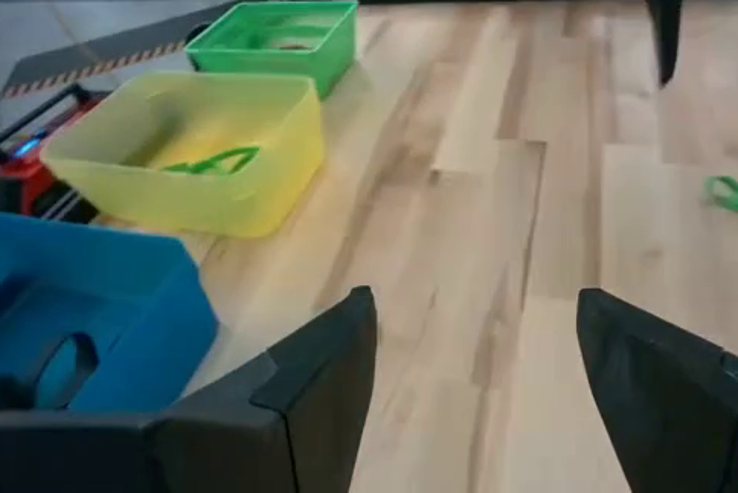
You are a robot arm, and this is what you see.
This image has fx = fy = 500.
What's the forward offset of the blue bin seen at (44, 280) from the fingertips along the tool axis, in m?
Roughly 0.216 metres.
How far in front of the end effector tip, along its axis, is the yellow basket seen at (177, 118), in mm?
Roughly 369 millimetres.
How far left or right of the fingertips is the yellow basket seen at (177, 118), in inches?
Left by 9.9 inches.
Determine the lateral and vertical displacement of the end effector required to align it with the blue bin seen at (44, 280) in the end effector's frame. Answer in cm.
Left by 28.9 centimetres / down by 10.2 centimetres.
